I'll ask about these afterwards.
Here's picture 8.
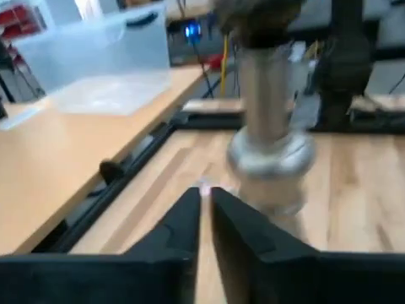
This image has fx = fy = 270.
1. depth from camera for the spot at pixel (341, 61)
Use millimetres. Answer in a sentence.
From the lens, the spot at pixel (341, 61) is about 468 mm away.
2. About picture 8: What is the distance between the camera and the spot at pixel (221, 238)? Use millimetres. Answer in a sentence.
The range from the camera to the spot at pixel (221, 238) is 84 mm.
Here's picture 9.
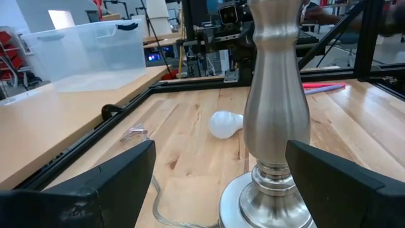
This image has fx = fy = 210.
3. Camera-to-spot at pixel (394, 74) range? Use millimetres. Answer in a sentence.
The depth of the spot at pixel (394, 74) is 555 mm.
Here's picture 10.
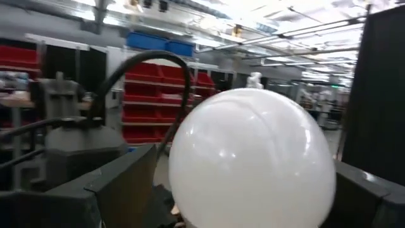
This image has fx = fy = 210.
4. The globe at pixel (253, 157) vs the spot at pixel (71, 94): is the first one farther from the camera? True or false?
false
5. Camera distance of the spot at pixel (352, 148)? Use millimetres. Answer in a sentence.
The camera sees the spot at pixel (352, 148) at a depth of 1058 mm.
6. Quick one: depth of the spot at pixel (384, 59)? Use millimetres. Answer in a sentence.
In camera coordinates, the spot at pixel (384, 59) has a depth of 942 mm.
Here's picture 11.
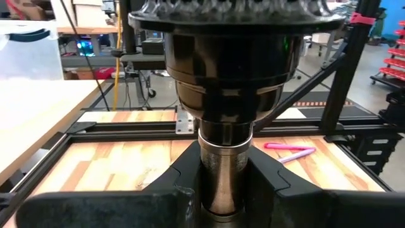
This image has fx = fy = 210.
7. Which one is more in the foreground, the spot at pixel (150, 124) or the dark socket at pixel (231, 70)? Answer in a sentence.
Comparing how far the spot at pixel (150, 124) and the dark socket at pixel (231, 70) are from the camera, the nearer is the dark socket at pixel (231, 70).
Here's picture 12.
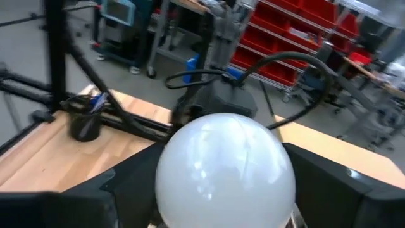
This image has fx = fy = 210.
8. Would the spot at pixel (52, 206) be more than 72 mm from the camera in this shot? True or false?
false
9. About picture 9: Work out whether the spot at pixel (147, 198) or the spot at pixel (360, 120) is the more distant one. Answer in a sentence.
Looking at the spot at pixel (147, 198) and the spot at pixel (360, 120), the one further back is the spot at pixel (360, 120).
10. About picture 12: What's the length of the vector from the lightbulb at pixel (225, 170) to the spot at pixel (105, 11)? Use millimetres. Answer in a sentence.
From the lightbulb at pixel (225, 170) to the spot at pixel (105, 11) it is 2492 mm.
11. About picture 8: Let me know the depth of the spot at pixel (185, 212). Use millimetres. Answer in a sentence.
The spot at pixel (185, 212) is at a depth of 81 mm.
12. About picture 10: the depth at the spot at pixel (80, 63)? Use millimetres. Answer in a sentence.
Relative to the camera, the spot at pixel (80, 63) sits at a depth of 3402 mm.
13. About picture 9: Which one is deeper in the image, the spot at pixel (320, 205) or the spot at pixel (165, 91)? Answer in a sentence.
Of the spot at pixel (165, 91) and the spot at pixel (320, 205), the more distant from the viewpoint is the spot at pixel (165, 91).
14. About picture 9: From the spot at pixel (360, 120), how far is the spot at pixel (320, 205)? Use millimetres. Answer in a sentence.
From the spot at pixel (360, 120) to the spot at pixel (320, 205) it is 404 mm.
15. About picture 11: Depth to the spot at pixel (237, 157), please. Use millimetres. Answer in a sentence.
In camera coordinates, the spot at pixel (237, 157) has a depth of 75 mm.
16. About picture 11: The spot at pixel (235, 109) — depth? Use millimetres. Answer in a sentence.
Measured from the camera, the spot at pixel (235, 109) is 63 mm away.
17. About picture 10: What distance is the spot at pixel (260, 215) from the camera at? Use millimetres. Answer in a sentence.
Seen from the camera, the spot at pixel (260, 215) lies at a depth of 68 mm.
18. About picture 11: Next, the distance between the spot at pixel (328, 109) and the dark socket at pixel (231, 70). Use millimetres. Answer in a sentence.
From the spot at pixel (328, 109) to the dark socket at pixel (231, 70) it is 568 mm.
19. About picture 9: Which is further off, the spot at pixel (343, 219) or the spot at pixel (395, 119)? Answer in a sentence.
Measured from the camera, the farther of the spot at pixel (343, 219) and the spot at pixel (395, 119) is the spot at pixel (395, 119).
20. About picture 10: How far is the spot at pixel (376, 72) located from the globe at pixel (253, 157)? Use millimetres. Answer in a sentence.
The distance separating the spot at pixel (376, 72) and the globe at pixel (253, 157) is roughly 1231 mm.
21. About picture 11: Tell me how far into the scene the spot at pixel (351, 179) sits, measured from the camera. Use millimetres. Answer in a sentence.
The spot at pixel (351, 179) has a depth from the camera of 415 mm.
